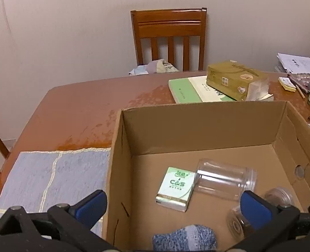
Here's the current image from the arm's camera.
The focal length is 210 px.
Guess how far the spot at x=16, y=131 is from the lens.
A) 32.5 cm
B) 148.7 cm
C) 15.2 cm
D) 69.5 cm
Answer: B
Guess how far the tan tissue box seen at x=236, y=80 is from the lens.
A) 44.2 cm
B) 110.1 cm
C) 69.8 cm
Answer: A
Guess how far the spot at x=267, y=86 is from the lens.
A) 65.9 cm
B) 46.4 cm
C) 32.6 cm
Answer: B
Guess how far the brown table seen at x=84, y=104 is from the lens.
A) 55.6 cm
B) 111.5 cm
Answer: A
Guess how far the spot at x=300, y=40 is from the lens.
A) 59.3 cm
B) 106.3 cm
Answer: B
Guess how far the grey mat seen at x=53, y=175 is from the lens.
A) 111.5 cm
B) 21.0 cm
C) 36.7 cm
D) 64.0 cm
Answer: C
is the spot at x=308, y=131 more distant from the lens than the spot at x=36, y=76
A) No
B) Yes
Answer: A
